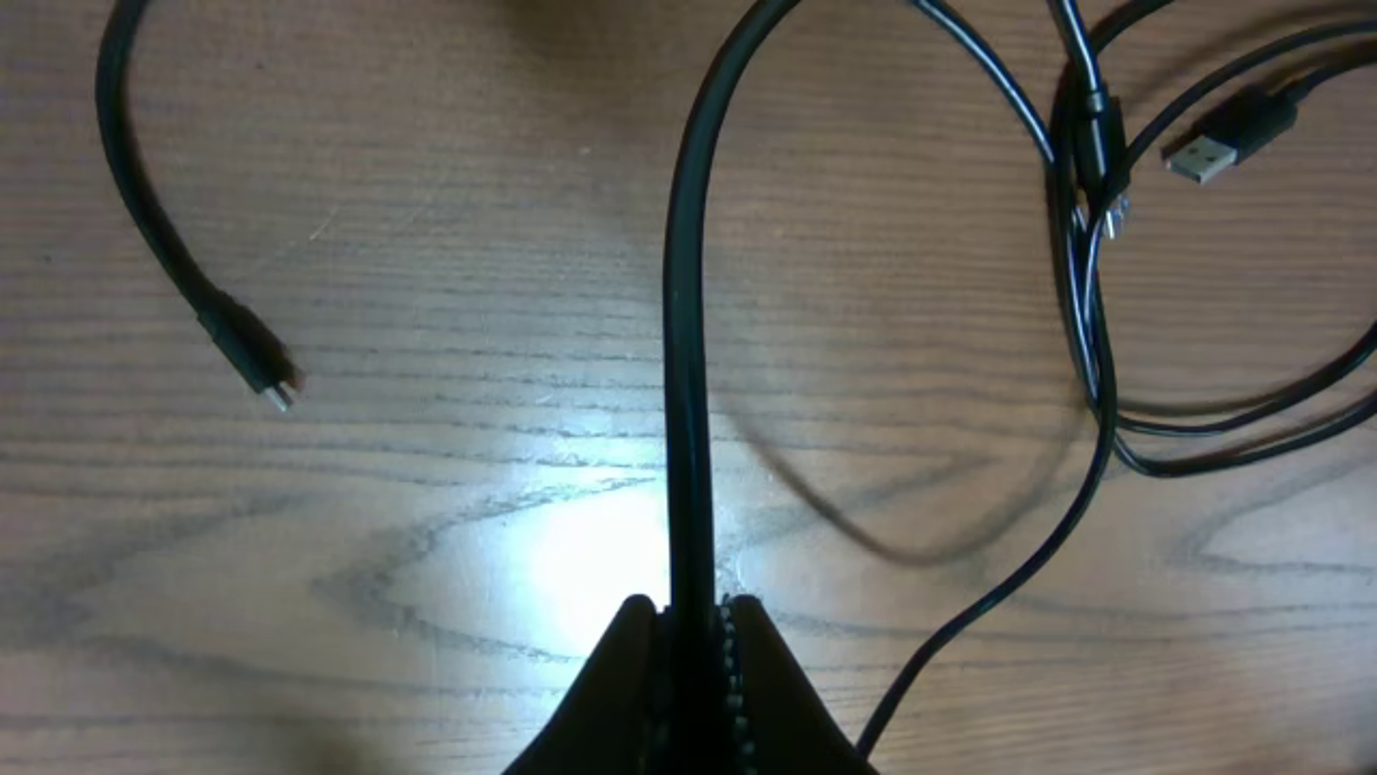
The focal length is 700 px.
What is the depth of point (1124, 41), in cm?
20.2
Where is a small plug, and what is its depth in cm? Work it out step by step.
Location: (1251, 119)
Opposite edges: (1176, 171), (1285, 94)
Span in the image = √((1285 - 1176)² + (171 - 94)²) = 133 px
Physical span ≈ 4.0 cm
Depth = focal length × physical span / span in the image = 700 × 4.0 / 133 = 21.1 cm
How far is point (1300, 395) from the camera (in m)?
0.260
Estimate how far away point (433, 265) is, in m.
0.189
